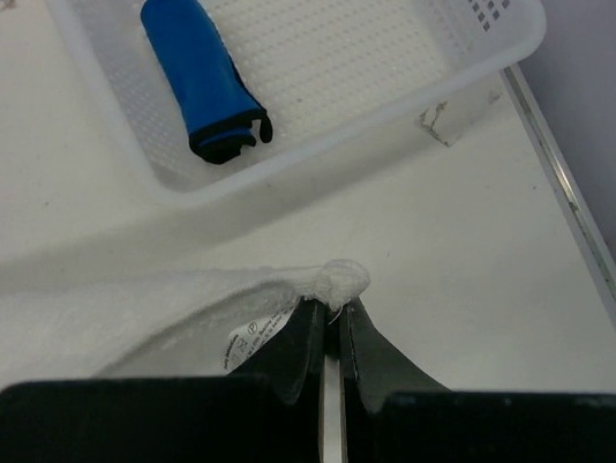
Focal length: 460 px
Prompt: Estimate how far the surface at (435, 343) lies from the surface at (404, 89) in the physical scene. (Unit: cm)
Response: 24.8 cm

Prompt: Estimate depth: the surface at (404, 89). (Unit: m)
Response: 0.450 m

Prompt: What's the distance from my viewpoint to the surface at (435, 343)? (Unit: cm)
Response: 40.2 cm

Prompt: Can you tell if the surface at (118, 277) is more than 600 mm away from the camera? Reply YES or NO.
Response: NO

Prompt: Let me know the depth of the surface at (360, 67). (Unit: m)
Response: 0.454 m

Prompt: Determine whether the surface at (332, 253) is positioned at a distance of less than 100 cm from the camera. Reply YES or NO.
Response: YES

